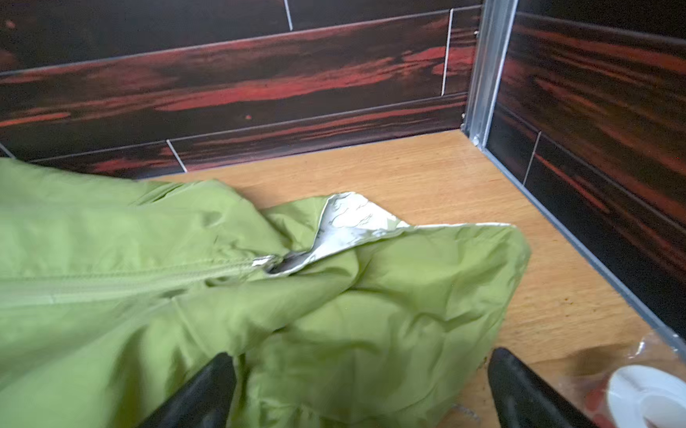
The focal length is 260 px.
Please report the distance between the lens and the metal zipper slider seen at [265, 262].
Around 21 centimeters.
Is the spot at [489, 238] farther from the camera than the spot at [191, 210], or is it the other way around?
The spot at [191, 210].
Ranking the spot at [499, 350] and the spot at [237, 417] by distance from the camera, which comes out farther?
The spot at [237, 417].
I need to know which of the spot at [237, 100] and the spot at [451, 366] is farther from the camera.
The spot at [237, 100].
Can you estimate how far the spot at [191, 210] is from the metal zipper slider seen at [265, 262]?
Around 11 centimeters.
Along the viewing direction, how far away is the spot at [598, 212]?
Around 26 centimeters.
